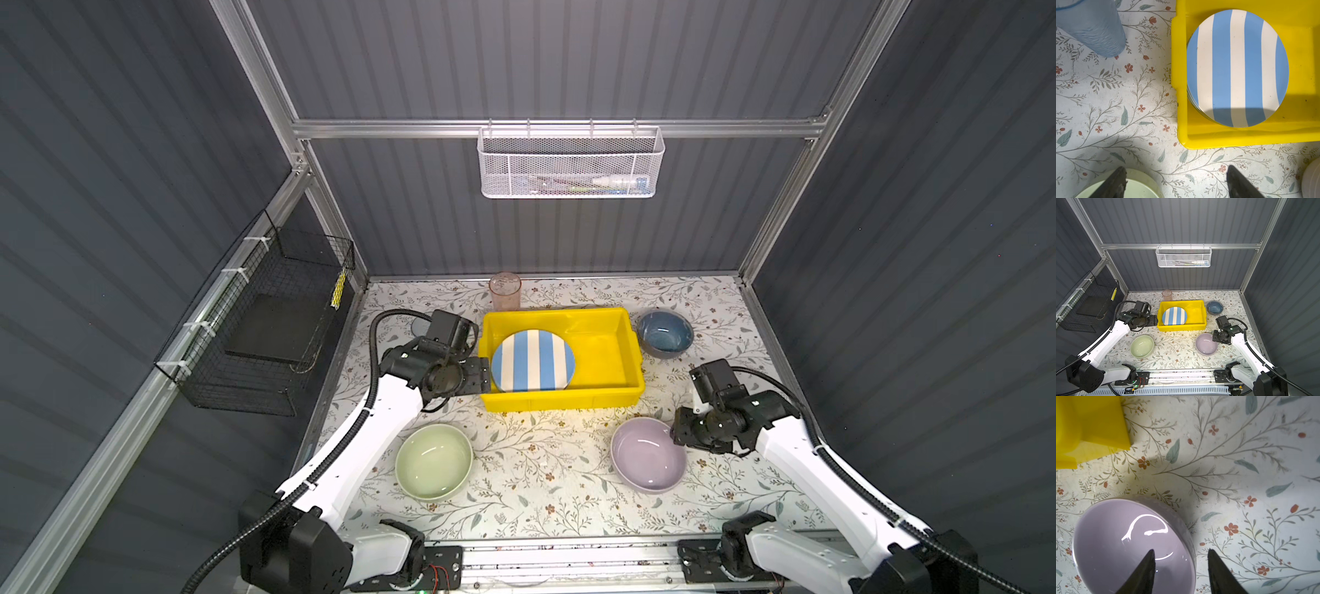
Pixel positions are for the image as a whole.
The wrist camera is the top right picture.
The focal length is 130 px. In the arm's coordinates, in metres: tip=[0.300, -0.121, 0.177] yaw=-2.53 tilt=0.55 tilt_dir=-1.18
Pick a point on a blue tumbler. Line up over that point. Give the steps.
Blue tumbler: at (1082, 16)
Spot straight below the gripper: (1162, 133)
Error right in the picture ≈ -0.087 m
Error up in the picture ≈ 0.132 m
Picture right, in the arm's axes = (cos(yaw), sin(yaw)) = (cos(-2.53), sin(-2.53)) = (-0.819, -0.574)
Picture up, in the arm's axes = (-sin(yaw), cos(yaw)) = (0.574, -0.819)
Move = error right * picture right + error up * picture up = -0.087 * (-0.819, -0.574) + 0.132 * (0.574, -0.819) = (0.147, -0.058) m
Target = tip + move = (0.300, -0.121) + (0.147, -0.058) = (0.447, -0.179) m
Length of the move = sqrt(0.147^2 + (-0.058)^2) = 0.158 m
Lined up before the move (within 0.02 m)? 0.158 >= 0.02, so no
